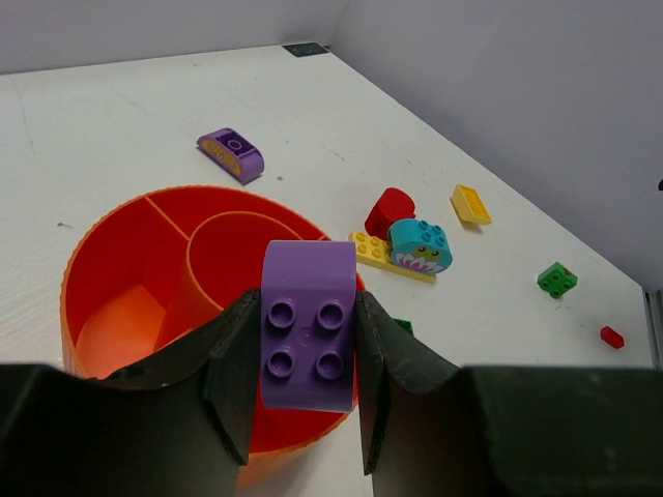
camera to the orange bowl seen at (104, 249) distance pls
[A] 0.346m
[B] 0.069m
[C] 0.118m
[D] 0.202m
[D] 0.202m
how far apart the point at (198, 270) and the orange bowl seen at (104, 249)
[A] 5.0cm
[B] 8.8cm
[A] 5.0cm
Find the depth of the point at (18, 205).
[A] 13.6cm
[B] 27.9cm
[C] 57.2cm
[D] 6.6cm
[B] 27.9cm
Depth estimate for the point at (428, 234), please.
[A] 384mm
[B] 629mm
[A] 384mm
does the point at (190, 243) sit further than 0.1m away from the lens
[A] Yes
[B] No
[A] Yes
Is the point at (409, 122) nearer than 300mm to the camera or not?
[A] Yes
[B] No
[B] No
